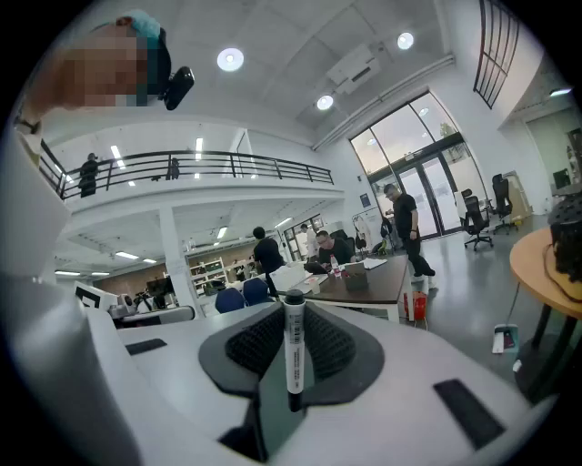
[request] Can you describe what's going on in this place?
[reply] This is a bright, high-ceilinged workspace with white walls, a railed upper level and tall glass doors. Several people are around, including some gathered near a dark table and others up on the balcony. In the foreground, an upright object is held between dark gripper pads above a pale surface.
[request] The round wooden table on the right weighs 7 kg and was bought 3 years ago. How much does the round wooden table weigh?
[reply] 7 kg
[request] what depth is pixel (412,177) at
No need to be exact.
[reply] 343 centimetres
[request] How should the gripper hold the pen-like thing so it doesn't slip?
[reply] Firmly around the barrel, keeping it upright.
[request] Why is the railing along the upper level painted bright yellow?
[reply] It isn't yellow; the railing is black.
